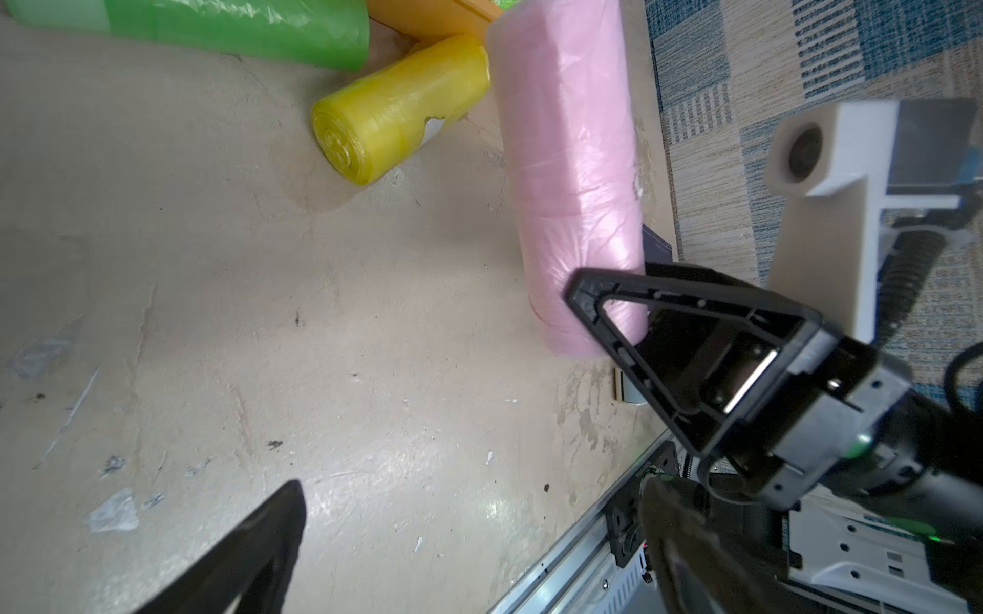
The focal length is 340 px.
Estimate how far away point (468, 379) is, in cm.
28.0
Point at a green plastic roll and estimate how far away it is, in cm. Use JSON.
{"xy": [315, 33], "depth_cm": 18.4}
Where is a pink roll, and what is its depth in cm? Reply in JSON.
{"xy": [554, 41], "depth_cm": 12.9}
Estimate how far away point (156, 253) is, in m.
0.162
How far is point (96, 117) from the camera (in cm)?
15.3
